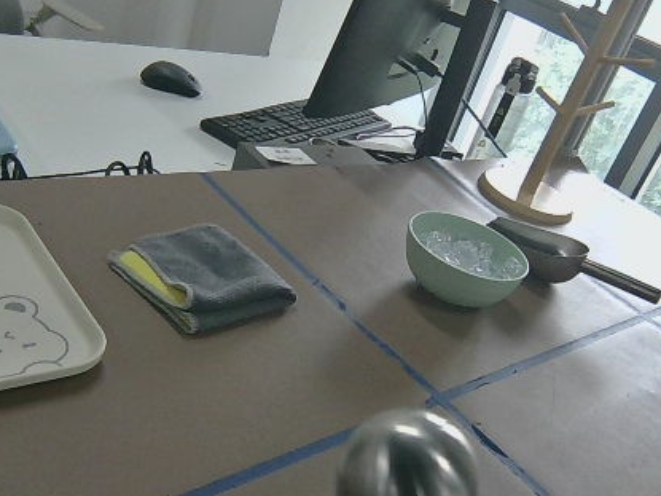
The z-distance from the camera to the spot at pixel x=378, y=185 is 1000 mm.
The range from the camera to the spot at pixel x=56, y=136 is 1066 mm.
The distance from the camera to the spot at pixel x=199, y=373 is 558 mm.
